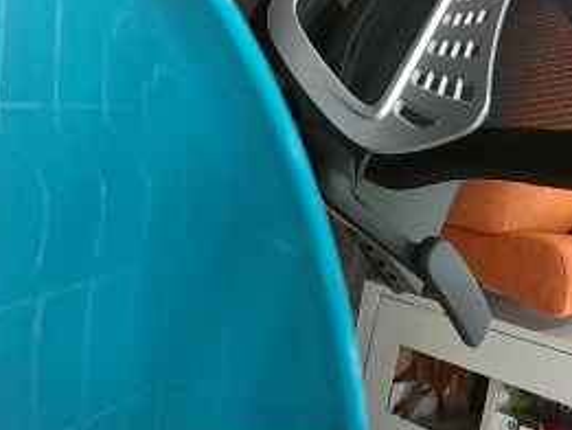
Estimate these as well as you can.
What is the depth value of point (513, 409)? 183.7 centimetres.
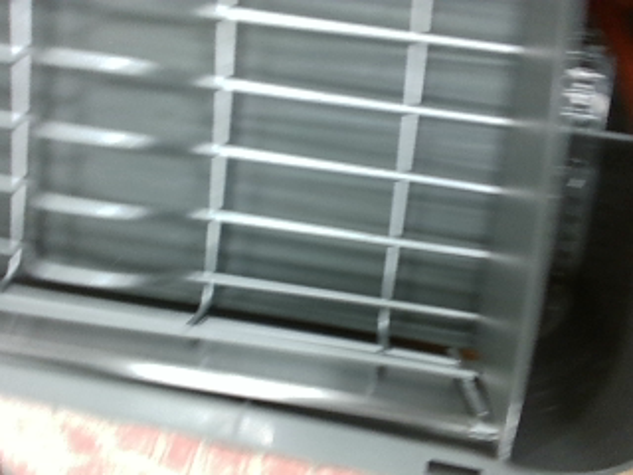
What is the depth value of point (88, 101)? 29.5 centimetres.
